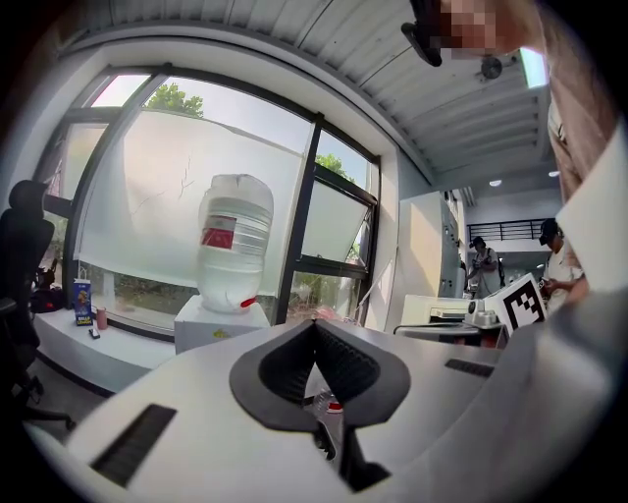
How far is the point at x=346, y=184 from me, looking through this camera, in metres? 1.392
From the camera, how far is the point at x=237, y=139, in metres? 0.933
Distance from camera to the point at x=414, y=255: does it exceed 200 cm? No.
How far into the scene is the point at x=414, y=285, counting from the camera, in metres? 1.106
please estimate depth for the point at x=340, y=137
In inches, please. 56.4
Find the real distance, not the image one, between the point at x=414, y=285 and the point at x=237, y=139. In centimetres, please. 186.7
